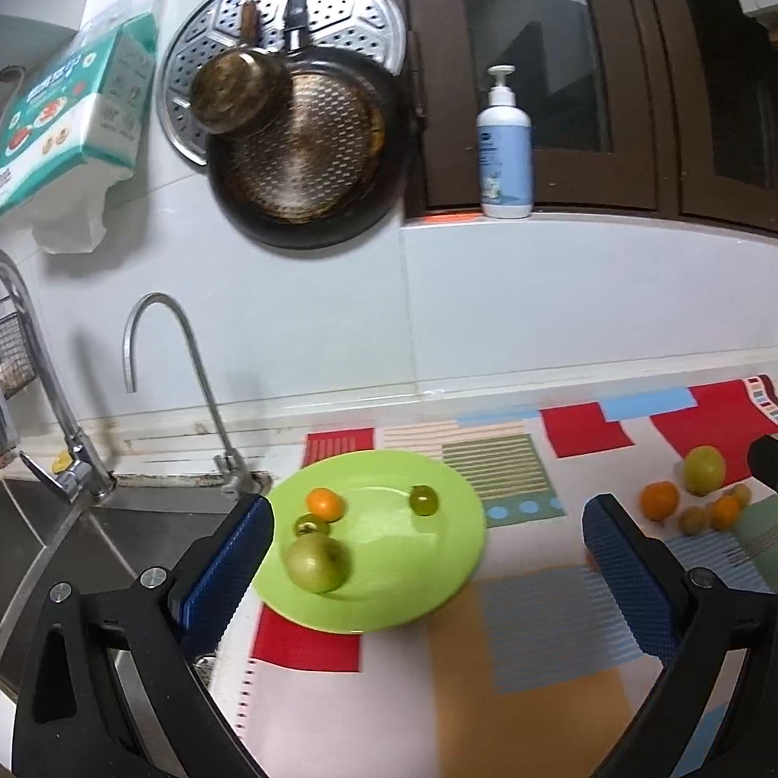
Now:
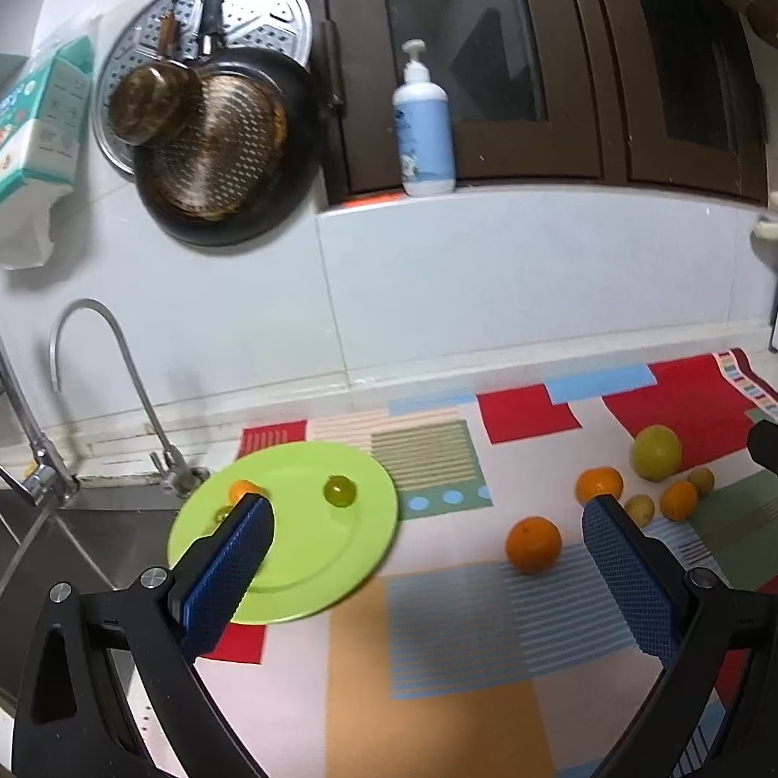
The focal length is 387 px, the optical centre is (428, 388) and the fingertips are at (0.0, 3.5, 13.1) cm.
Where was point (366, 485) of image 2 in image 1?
[447, 495]
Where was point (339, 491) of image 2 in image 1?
[425, 500]
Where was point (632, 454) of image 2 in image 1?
[678, 470]
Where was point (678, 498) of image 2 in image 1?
[725, 511]
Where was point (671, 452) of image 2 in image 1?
[718, 470]
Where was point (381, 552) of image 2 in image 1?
[473, 561]
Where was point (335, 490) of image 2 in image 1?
[420, 500]
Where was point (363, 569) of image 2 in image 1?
[460, 576]
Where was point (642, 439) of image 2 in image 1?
[694, 457]
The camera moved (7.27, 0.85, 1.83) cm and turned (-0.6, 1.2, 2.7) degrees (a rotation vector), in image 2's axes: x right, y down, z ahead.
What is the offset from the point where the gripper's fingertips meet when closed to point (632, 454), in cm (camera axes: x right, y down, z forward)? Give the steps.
In image 1: (678, 470)
Lens distortion: too large to triangulate
Estimated depth ≈ 31.9 cm
Right of the camera ≈ 18.8 cm
Down from the camera ≈ 6.1 cm
From the fingertips = (right, down, depth) - fingertips = (18.8, 6.1, 31.9) - (0.0, 3.5, 13.1) = (18.8, 2.6, 18.8) cm
If I closed now, would that point be between the fingertips? no
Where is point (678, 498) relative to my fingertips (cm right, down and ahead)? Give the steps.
In image 1: (725, 511)
Lens distortion: too large to triangulate
Estimated depth ≈ 25.7 cm
Right of the camera ≈ 20.3 cm
Down from the camera ≈ 9.0 cm
From the fingertips = (right, down, depth) - fingertips = (20.3, 9.0, 25.7) - (0.0, 3.5, 13.1) = (20.3, 5.5, 12.6) cm
If I closed now, would that point be between the fingertips? no
